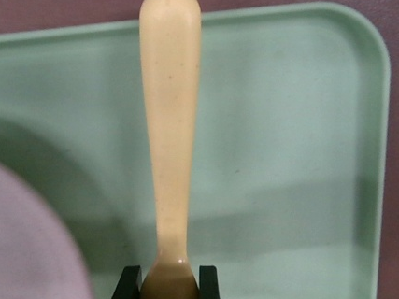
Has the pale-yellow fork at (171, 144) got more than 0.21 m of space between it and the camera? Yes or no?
no

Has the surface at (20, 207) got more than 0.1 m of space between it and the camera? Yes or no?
yes

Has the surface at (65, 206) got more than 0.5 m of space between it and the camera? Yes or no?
no

